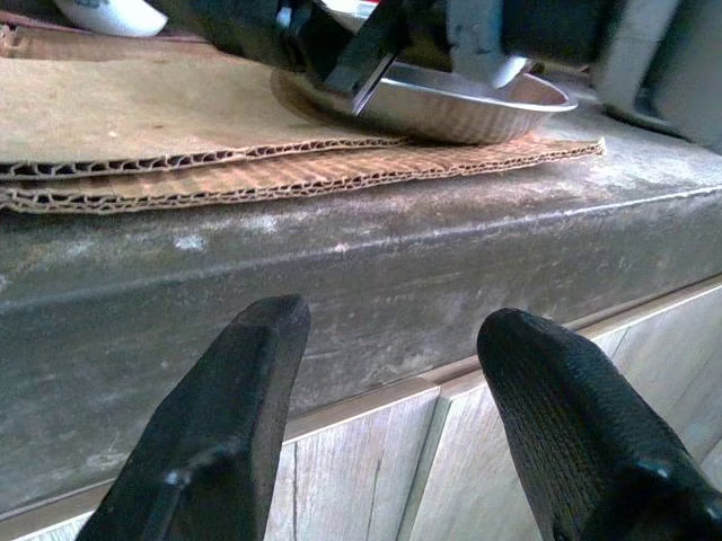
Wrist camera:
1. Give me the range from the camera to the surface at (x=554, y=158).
23cm
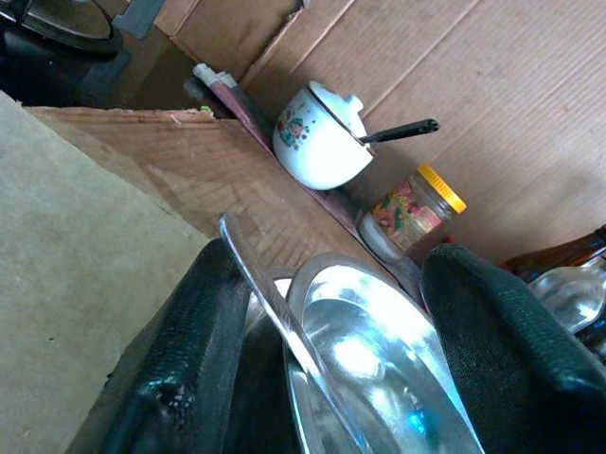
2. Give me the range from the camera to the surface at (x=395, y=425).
17cm
